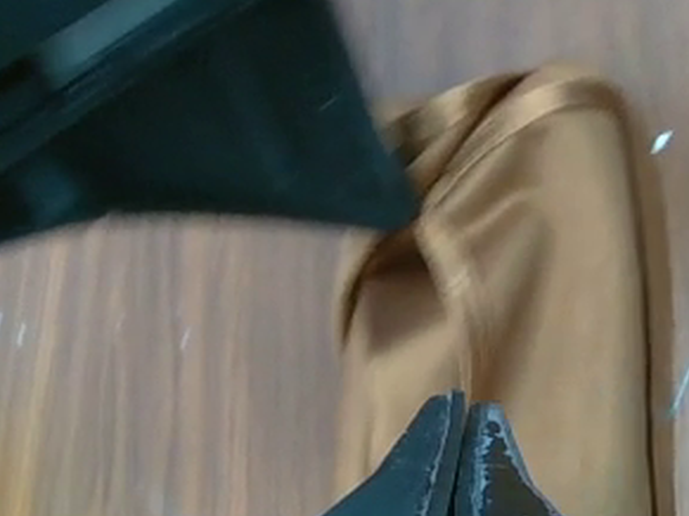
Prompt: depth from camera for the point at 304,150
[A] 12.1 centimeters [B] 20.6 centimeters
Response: B

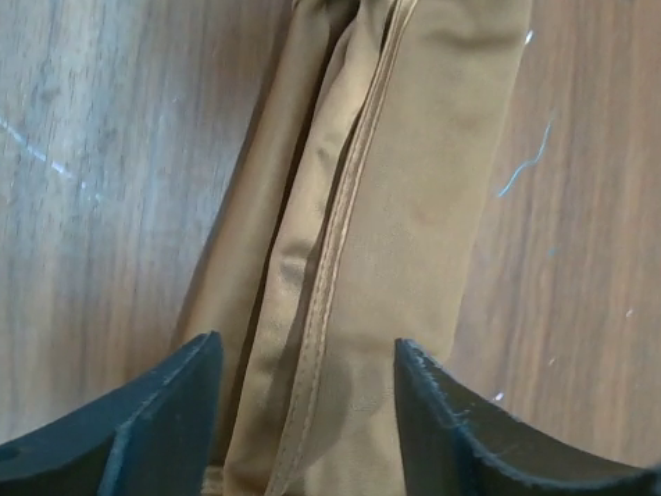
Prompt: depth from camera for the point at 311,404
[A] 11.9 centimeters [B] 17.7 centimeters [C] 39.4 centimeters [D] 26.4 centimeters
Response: B

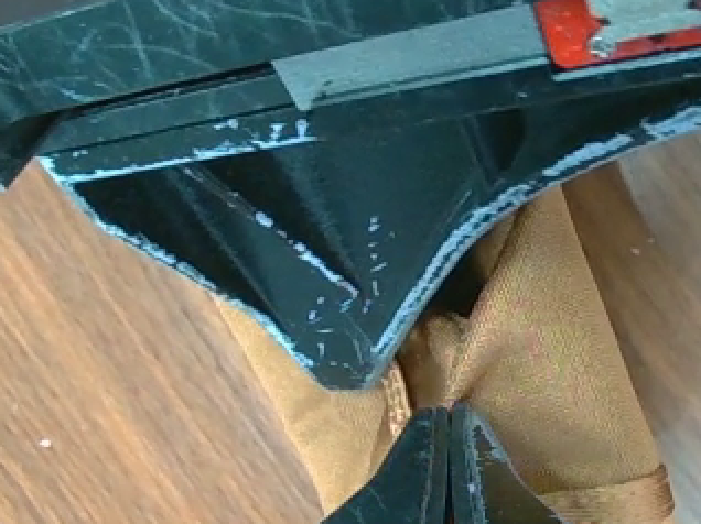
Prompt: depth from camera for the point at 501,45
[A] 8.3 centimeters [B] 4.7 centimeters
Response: A

